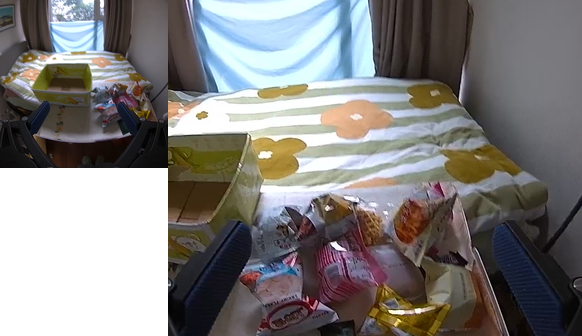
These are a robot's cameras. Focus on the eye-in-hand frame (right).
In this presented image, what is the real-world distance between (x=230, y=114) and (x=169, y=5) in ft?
2.65

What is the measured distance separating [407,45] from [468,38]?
340 mm

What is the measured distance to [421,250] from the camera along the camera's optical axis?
14.90 inches

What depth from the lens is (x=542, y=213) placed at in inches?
31.10

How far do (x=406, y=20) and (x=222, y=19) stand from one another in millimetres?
1082

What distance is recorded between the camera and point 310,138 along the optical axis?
1.07 meters

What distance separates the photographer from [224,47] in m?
1.46

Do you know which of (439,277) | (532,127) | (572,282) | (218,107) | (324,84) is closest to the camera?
(572,282)

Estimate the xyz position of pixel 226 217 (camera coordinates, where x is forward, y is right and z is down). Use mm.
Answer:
(389, -224, 79)

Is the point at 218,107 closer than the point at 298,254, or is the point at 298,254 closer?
the point at 298,254

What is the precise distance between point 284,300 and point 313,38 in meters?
1.53

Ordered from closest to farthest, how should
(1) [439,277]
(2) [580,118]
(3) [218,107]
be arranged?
(1) [439,277] < (2) [580,118] < (3) [218,107]

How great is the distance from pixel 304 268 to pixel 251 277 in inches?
3.20

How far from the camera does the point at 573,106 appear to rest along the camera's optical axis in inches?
27.86

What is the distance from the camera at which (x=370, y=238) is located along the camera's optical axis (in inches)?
18.69

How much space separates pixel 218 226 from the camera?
1.202ft

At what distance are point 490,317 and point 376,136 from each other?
81.4 centimetres

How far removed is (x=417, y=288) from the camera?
1.286 feet

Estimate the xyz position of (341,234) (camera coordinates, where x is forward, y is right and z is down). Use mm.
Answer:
(418, -49, 99)

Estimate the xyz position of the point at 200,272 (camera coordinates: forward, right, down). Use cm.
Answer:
(7.5, -5.5, 3.5)

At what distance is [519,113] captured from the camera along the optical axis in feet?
3.36

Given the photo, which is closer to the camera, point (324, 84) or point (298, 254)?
point (298, 254)
